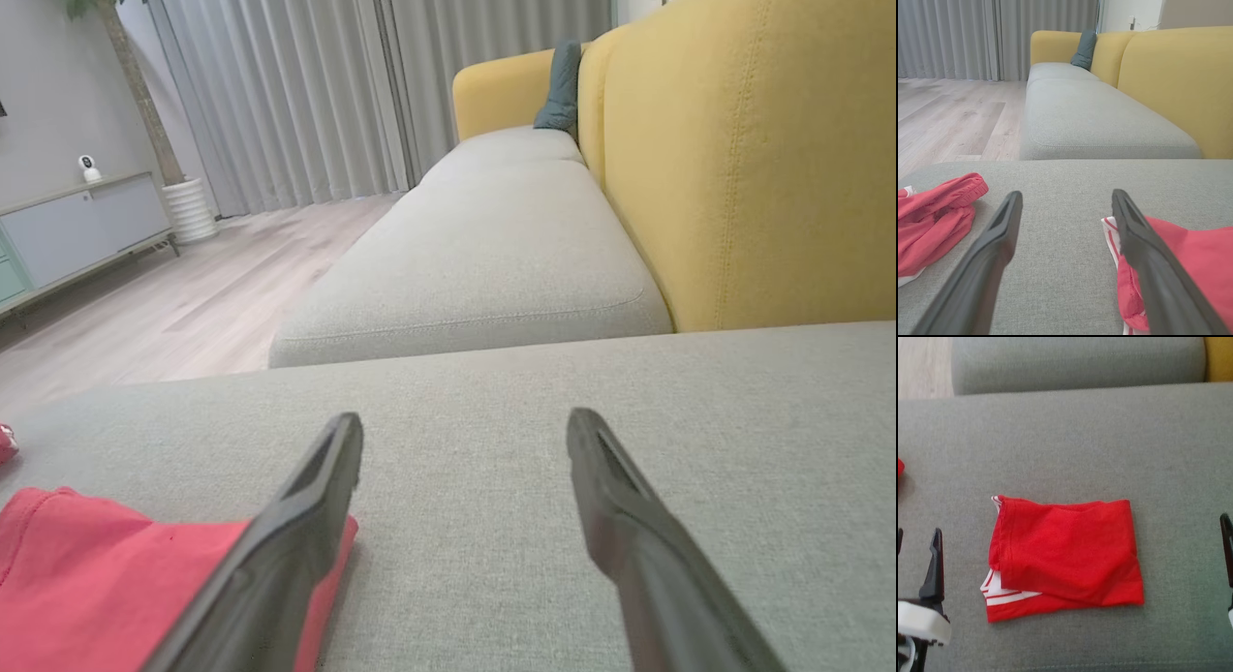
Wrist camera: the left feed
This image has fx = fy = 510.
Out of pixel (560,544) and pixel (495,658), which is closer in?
Pixel (495,658), it seems.
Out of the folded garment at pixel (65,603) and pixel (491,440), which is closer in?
The folded garment at pixel (65,603), it seems.
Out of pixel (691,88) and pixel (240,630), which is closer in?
Pixel (240,630), it seems.
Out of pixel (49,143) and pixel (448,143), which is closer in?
Pixel (49,143), it seems.
